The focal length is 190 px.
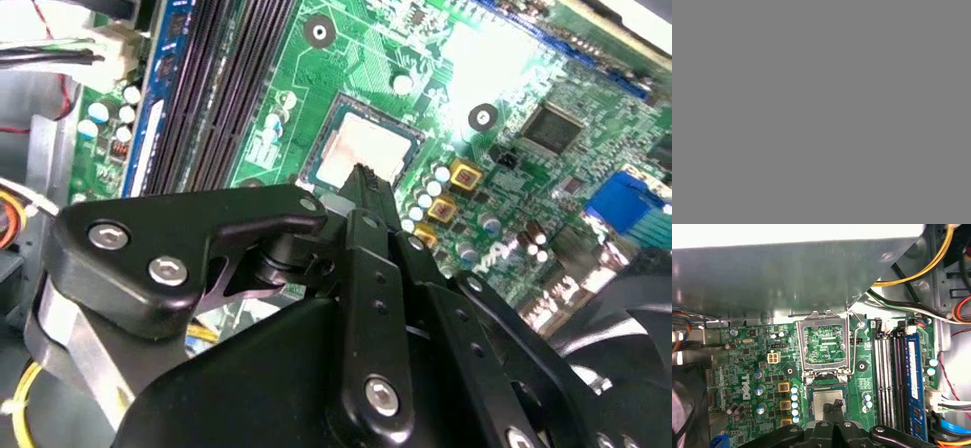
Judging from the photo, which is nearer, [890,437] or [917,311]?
[890,437]

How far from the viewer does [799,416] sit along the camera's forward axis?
0.623 feet

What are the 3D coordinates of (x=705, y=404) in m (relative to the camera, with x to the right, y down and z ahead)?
(-0.088, 0.052, 0.139)

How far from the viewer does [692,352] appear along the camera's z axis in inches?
6.08

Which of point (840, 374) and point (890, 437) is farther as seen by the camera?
point (840, 374)

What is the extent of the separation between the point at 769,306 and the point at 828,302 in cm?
4.4

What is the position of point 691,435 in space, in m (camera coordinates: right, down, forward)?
(-0.095, 0.073, 0.133)

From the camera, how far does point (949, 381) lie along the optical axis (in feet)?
0.691

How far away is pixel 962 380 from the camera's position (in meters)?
0.211

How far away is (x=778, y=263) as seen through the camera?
0.067 meters

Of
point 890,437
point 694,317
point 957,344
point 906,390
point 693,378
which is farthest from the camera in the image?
point 957,344

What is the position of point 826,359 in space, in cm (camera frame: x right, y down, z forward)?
(0.5, 2.4, 19.3)

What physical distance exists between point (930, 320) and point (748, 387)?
0.668ft

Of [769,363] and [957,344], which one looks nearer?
[769,363]

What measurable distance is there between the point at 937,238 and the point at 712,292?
23.0 centimetres

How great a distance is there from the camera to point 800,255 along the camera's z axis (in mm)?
62

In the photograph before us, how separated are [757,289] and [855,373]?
0.134 meters

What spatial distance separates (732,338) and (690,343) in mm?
40

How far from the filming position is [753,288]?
0.095 metres

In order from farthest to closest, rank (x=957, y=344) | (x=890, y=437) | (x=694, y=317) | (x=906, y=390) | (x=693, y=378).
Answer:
1. (x=957, y=344)
2. (x=906, y=390)
3. (x=694, y=317)
4. (x=693, y=378)
5. (x=890, y=437)

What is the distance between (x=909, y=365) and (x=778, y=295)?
0.143 metres

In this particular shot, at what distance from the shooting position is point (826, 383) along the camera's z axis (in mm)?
191

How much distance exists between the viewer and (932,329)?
0.646ft
